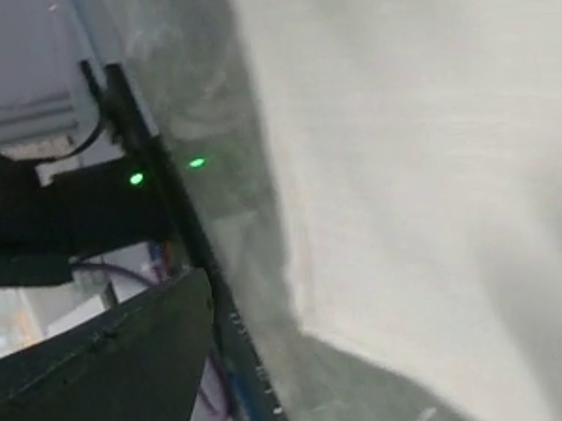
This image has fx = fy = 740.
Which object, pixel <441, 88> or pixel <343, 414>, has more distance to the camera?
Pixel <343, 414>.
pixel <248, 208> or pixel <231, 15> nearer to camera
Pixel <231, 15>.
Order pixel <532, 348> and pixel <180, 21> by distance to the camera: which is closest?
Pixel <532, 348>.
From the camera, how far is pixel <306, 335>?
35 cm.
How far from pixel <306, 335> is pixel <343, 414>?
4 cm.
